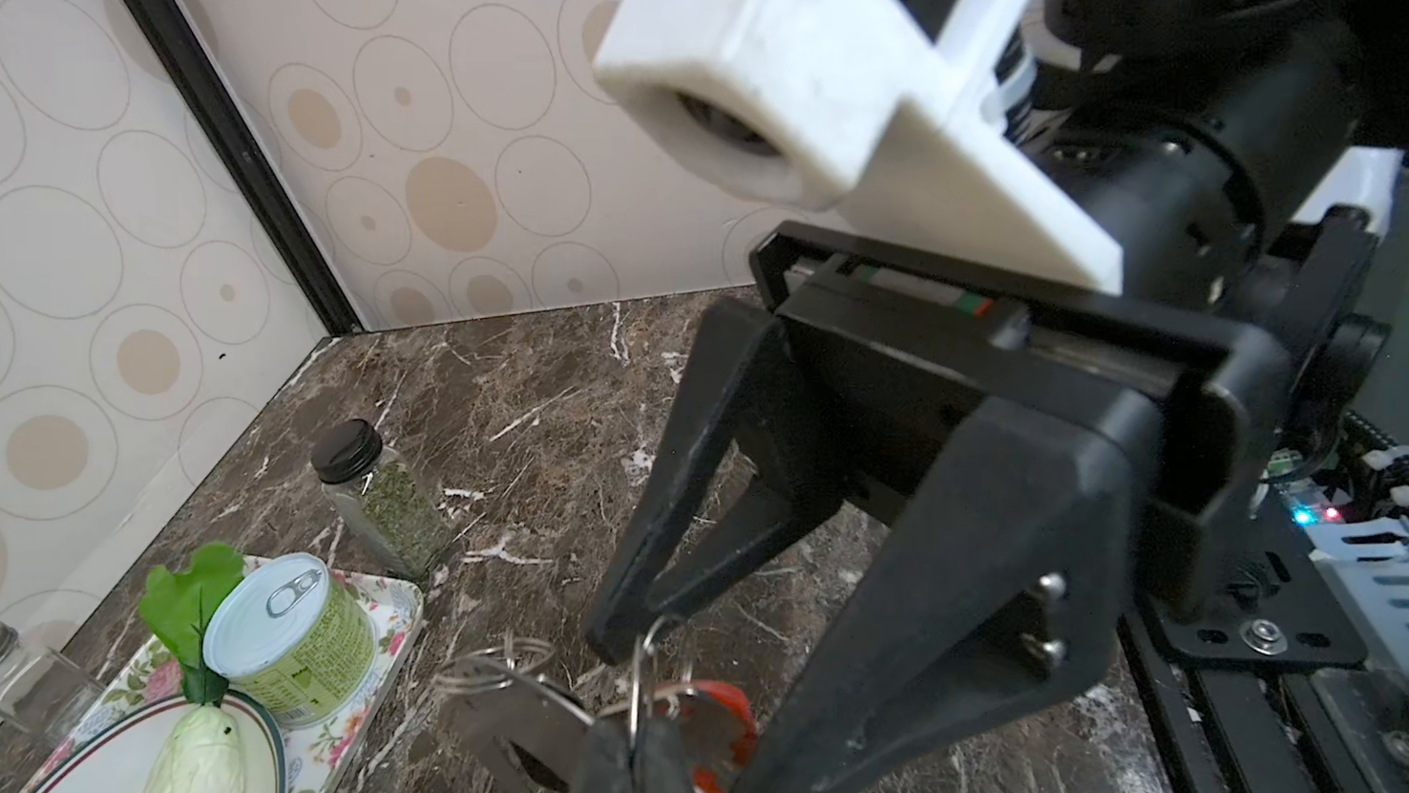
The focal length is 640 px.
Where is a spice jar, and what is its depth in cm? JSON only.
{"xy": [378, 492], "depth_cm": 41.0}
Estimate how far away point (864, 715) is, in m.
0.10
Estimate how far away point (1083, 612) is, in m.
0.11
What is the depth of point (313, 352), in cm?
74.4
